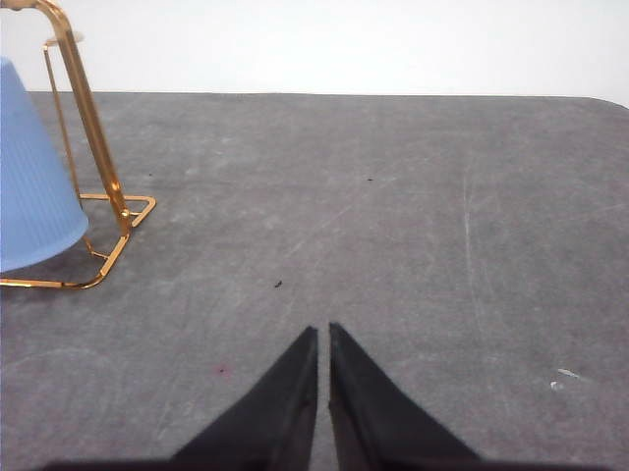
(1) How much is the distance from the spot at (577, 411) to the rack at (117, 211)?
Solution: About 32.9 cm
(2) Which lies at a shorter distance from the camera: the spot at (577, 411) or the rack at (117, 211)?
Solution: The spot at (577, 411)
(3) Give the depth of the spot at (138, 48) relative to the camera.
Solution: About 66.1 cm
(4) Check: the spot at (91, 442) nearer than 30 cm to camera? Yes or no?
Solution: Yes
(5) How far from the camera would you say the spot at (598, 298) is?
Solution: About 30.1 cm
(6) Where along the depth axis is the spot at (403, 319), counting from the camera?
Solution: About 28.5 cm
